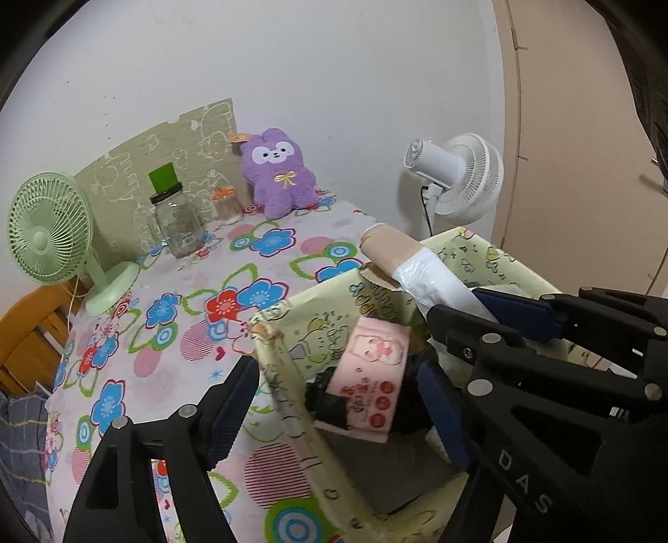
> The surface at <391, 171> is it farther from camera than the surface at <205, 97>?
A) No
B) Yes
B
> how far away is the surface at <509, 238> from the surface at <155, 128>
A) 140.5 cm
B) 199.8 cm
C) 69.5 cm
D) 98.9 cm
A
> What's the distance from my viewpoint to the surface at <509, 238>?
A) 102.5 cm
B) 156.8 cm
A
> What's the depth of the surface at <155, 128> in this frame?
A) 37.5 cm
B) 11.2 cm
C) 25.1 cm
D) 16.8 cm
A
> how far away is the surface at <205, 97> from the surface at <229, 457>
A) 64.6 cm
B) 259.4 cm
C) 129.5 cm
A
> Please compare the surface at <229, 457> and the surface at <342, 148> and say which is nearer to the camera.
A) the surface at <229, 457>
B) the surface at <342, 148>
A
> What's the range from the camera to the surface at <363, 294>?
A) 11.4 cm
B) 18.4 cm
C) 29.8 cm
B
